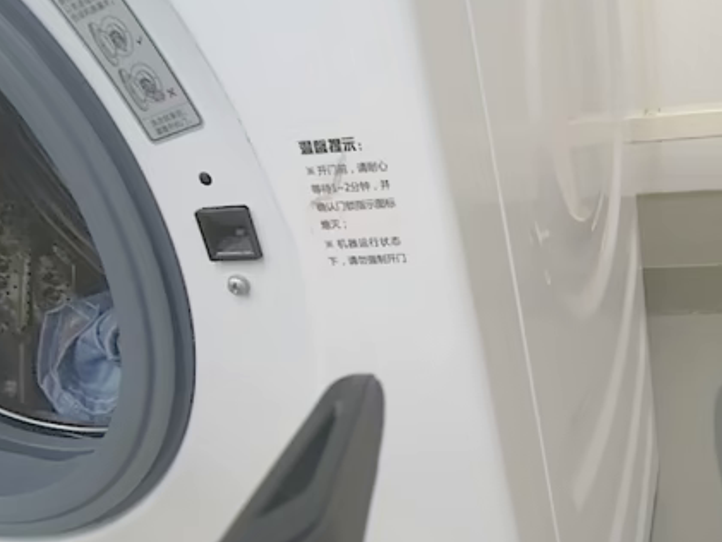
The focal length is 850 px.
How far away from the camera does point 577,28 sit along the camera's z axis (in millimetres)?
474

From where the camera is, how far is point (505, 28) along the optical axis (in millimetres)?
335

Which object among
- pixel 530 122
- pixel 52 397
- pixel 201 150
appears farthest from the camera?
pixel 52 397

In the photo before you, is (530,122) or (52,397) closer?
(530,122)

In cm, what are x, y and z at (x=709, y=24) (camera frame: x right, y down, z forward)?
(48.9, -35.2, 115.4)

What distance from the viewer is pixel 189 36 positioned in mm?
304

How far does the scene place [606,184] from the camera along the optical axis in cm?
55.8

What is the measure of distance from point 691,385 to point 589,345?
1.731 ft

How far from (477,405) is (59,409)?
0.36 m

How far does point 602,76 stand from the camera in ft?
1.82

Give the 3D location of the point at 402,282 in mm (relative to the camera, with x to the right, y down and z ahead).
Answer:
(14, 4, 295)

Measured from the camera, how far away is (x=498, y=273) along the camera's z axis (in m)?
0.32

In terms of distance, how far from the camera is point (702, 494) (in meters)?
0.77

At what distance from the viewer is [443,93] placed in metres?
0.27

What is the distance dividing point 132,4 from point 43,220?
0.54m

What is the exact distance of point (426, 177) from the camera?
0.27 metres

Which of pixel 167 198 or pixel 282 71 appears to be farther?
pixel 167 198

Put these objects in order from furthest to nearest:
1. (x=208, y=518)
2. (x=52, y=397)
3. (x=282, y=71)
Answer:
(x=52, y=397), (x=208, y=518), (x=282, y=71)

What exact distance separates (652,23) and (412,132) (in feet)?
3.45

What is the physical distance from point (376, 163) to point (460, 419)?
101mm

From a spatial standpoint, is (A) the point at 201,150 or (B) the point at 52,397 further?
(B) the point at 52,397

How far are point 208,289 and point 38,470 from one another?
21.6cm

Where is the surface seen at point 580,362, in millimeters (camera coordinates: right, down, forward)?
(121, 51, 457)
